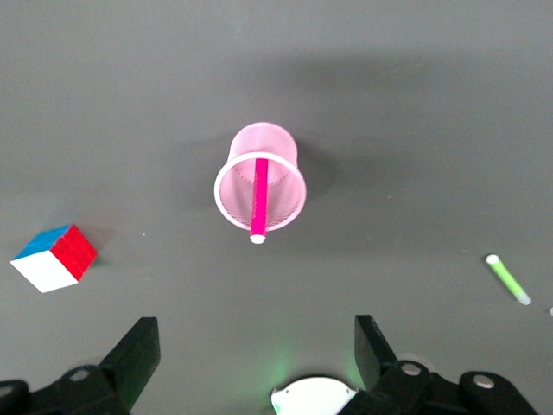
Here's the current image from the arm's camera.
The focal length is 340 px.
Along the viewing direction, how far away is the color cube at pixel (54,258)?
=> Maybe 427 millimetres.
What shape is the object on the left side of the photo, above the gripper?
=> It is a cube.
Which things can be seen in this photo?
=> There is a pink cup with a pink stick-like item in it, a cube with blue, red and white faces, a green stick with white ends, a white rounded object at the bottom, a bit of something white at the right edge, and black gripper fingers on a grey surface.
Quick one: the point at (371,194) or the point at (530,271), which is farther out from the camera?
=> The point at (530,271) is more distant.
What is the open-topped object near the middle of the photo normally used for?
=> Holding drinks
I want to know how far the point at (472,273) is from the camera.
=> Roughly 522 millimetres from the viewpoint.
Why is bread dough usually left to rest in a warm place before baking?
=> Warmth helps the yeast make gas so that the dough rises.
